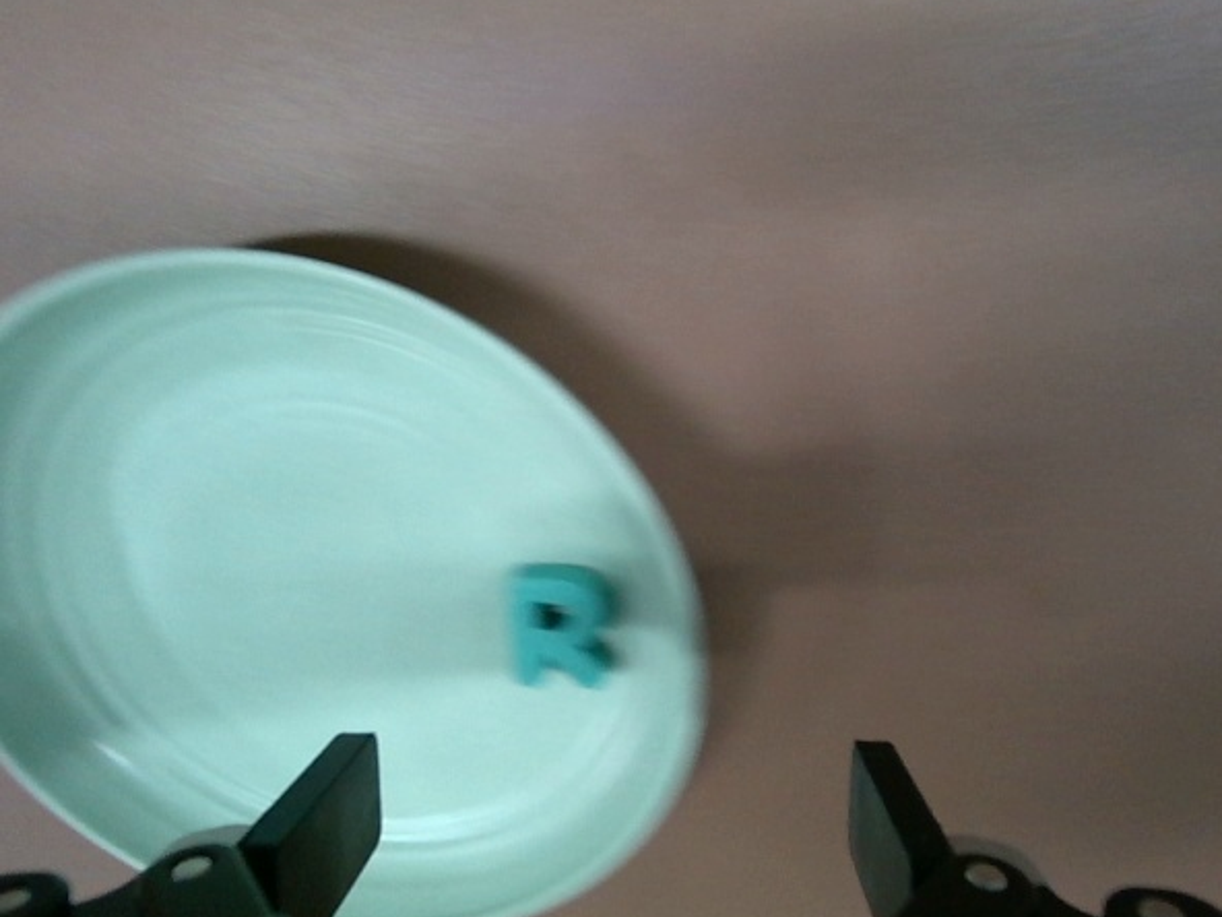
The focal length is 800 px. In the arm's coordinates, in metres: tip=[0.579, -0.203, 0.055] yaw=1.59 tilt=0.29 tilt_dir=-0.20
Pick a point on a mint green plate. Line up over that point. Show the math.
Mint green plate: at (186, 511)
Going straight down, the gripper lands at: (638, 646)
Error right in the image ≈ -0.120 m
Error up in the image ≈ 0.034 m
Image right, in the arm's axes = (cos(yaw), sin(yaw)) = (cos(1.59), sin(1.59)) = (-0.019, 1.000)
Image up, in the arm's axes = (-sin(yaw), cos(yaw)) = (-1.000, -0.019)
Move = error right * image right + error up * image up = -0.120 * (-0.019, 1.000) + 0.034 * (-1.000, -0.019) = (-0.032, -0.121) m
New position = tip + move = (0.579, -0.203) + (-0.032, -0.121) = (0.547, -0.324) m
Distance to move = sqrt((-0.032)^2 + (-0.121)^2) = 0.125 m
Lined up already (within 0.02 m)? 0.125 >= 0.02, so no
